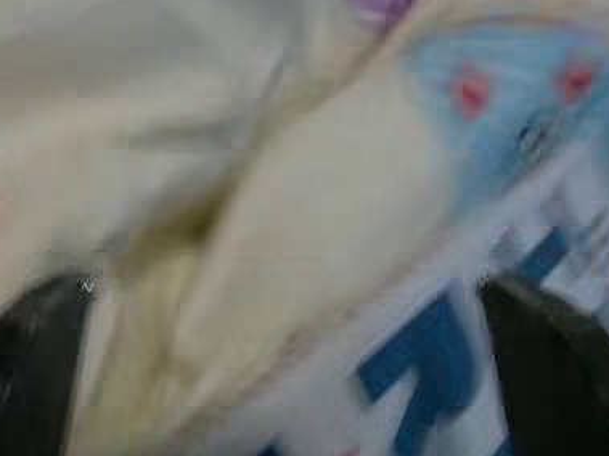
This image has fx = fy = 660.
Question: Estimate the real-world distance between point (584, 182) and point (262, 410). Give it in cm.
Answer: About 11.8 cm.

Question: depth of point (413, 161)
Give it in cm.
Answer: Point (413, 161) sits about 16.2 cm away.

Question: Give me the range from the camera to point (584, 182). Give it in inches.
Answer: Point (584, 182) sits about 7.3 in away.

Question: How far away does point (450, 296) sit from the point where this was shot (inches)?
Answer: Point (450, 296) sits about 5.8 in away.

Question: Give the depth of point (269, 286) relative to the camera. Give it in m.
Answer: Roughly 0.129 m from the viewpoint.

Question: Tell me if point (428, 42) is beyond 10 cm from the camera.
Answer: Yep.

